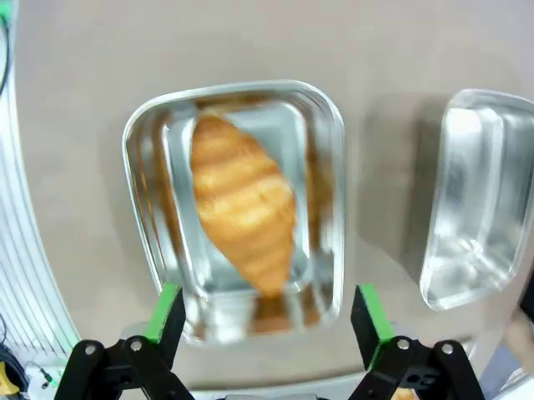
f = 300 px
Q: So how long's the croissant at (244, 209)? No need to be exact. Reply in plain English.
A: The true length of the croissant at (244, 209), not its pixel size, is 119 mm.
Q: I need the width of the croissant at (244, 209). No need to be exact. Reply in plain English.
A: To grasp the croissant at (244, 209), the gripper must open about 66 mm.
